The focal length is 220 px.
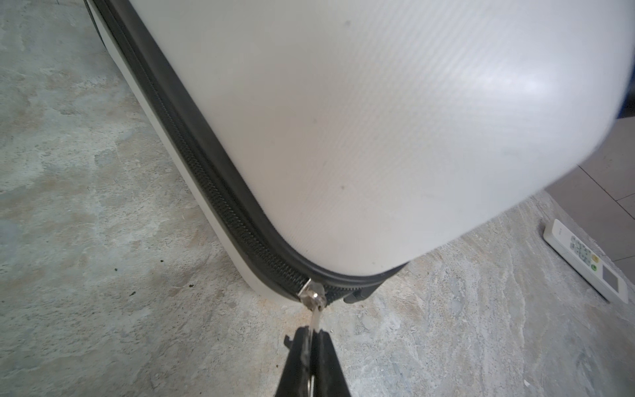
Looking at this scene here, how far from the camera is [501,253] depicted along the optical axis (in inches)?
12.90

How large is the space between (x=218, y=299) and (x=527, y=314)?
1.240 feet

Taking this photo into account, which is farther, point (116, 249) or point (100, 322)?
point (116, 249)

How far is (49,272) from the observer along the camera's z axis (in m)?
0.16

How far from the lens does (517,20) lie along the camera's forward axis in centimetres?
4.3

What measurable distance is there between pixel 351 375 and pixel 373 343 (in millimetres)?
34

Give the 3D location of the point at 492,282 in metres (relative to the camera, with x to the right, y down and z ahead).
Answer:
(0.246, 0.090, 0.294)

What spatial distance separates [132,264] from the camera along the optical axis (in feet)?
0.57

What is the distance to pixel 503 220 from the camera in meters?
0.37

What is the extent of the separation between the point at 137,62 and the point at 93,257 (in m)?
0.14

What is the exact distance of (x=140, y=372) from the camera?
147mm

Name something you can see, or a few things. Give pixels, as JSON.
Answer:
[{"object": "slider", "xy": [310, 292]}]

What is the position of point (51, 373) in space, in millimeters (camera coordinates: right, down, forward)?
(-157, 93, 135)

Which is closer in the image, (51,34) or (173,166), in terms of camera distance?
(173,166)

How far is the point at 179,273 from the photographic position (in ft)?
0.60

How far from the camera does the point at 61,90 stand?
228 mm

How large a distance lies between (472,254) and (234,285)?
12.36 inches

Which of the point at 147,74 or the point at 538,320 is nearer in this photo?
the point at 147,74
